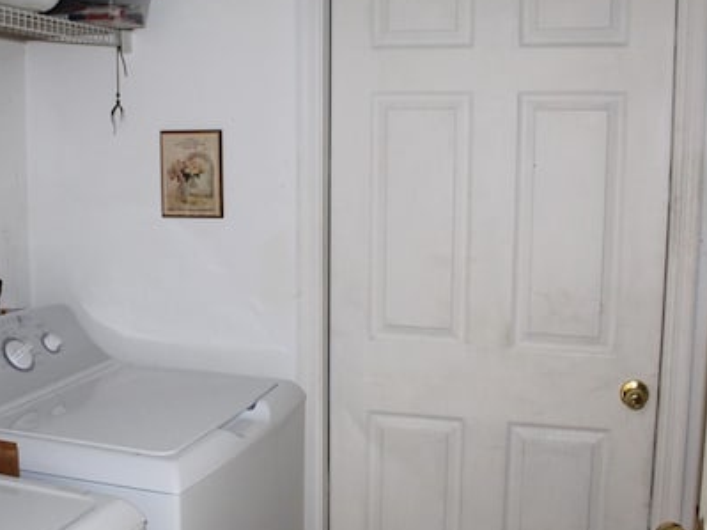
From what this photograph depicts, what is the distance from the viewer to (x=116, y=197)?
2.25 metres

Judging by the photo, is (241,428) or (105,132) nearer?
(241,428)

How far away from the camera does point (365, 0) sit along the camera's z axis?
207 cm

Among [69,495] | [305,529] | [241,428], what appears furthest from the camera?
[305,529]

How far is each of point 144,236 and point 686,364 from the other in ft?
4.45

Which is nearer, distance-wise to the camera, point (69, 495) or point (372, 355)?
point (69, 495)

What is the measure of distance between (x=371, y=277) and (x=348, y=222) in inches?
5.8

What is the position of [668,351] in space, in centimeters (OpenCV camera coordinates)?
(72, 20, 202)

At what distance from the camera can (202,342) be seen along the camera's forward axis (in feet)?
7.31

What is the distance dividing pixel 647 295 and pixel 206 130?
1125mm

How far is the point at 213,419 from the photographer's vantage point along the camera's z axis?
1.81m

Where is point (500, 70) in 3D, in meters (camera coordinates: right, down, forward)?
(0.34, -0.45, 2.02)

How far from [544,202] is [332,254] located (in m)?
0.52

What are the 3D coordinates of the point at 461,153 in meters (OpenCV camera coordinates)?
(0.25, -0.26, 2.06)

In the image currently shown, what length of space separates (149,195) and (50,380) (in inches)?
21.1

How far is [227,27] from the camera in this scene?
2.12m

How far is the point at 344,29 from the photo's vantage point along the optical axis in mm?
2082

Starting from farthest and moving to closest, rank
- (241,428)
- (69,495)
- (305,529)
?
(305,529) → (241,428) → (69,495)

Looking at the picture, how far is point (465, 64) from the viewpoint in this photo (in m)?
2.04

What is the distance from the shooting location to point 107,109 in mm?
2233

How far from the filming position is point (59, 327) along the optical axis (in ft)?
6.97

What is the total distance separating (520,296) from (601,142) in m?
0.40

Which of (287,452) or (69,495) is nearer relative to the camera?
(69,495)
